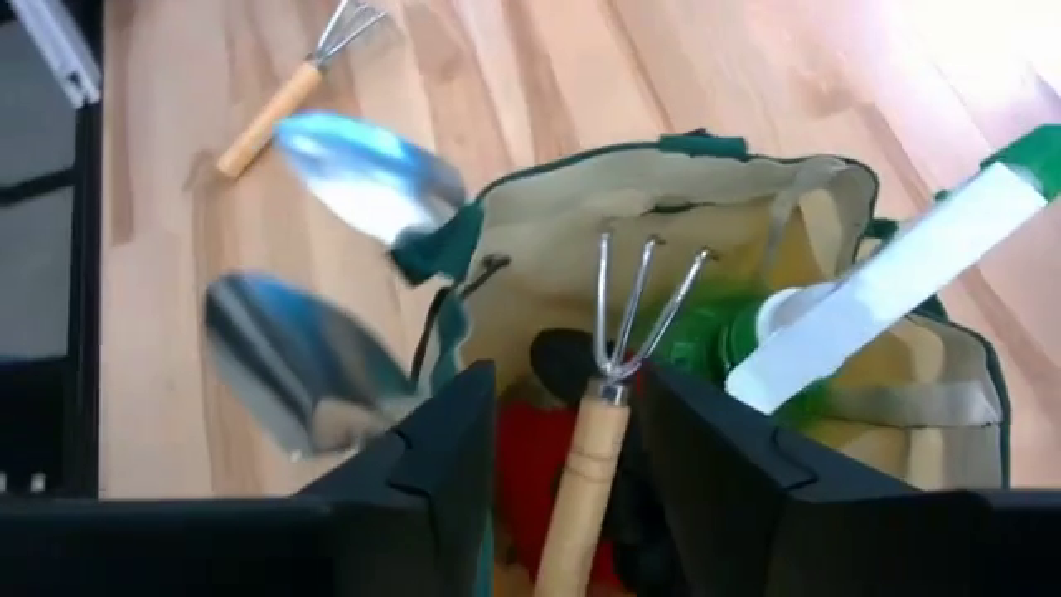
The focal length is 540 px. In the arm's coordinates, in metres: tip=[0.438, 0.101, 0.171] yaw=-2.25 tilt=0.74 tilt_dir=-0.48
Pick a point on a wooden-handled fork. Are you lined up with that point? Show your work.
Wooden-handled fork: at (612, 359)
Where the gripper would land, going straight down: (598, 428)
Gap right in the picture ~ 0.006 m
Gap up in the picture ~ 0.021 m
Picture right, in the arm's axes = (cos(yaw), sin(yaw)) = (cos(-2.25), sin(-2.25)) = (-0.628, -0.778)
Picture up, in the arm's axes = (-sin(yaw), cos(yaw)) = (0.778, -0.628)
Move = gap right * picture right + gap up * picture up = 0.006 * (-0.628, -0.778) + 0.021 * (0.778, -0.628) = (0.013, -0.018) m
New position = tip + move = (0.438, 0.101) + (0.013, -0.018) = (0.451, 0.083) m
Length of the move = sqrt(0.013**2 + (-0.018)**2) = 0.022 m
Lined up (within 0.02 m)? 0.022 >= 0.02, so no
